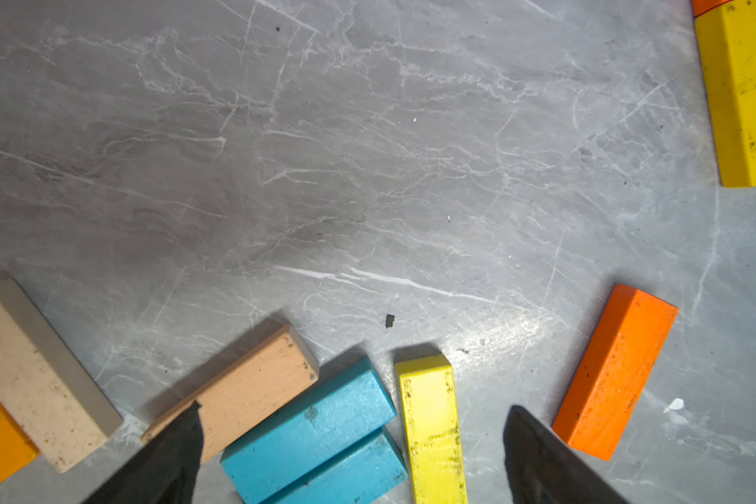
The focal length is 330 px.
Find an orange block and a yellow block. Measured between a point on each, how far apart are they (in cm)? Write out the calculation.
Orange block: pixel (636, 320), depth ≈ 17.9 cm
Yellow block: pixel (427, 379), depth ≈ 17.2 cm
Offset across the image ≈ 11.9 cm
Depth offset = 17.9 - 17.2 = 0.7 cm
Distance = √(offset across the image² + depth offset²) = √(11.9² + 0.7²) = 11.9 cm
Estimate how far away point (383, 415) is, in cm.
17.1
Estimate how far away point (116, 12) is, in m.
0.159
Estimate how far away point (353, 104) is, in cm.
17.1
